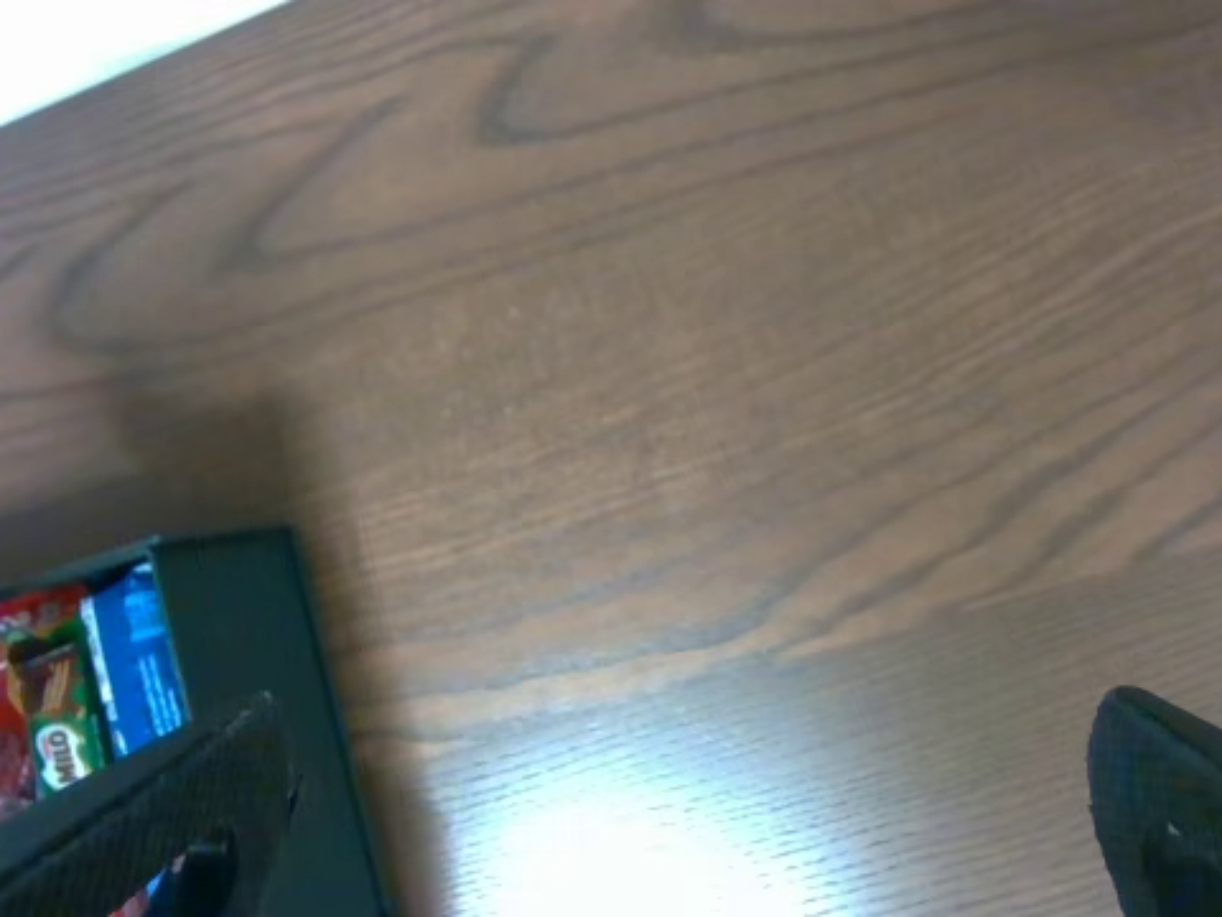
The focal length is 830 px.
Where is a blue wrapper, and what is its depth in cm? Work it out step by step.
Position in the image: (128, 632)
Edge pixels: (93, 669), (172, 650)
Span in the image = √((172 − 93)² + (669 − 650)²) = 81 px
Real span ≈ 3.1 cm
Depth = focal length × real span ÷ span in the image = 830 × 3.1 ÷ 81 = 31.8 cm
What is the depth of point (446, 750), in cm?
36.2
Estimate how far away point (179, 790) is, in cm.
7.7
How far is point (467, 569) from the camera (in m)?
0.362
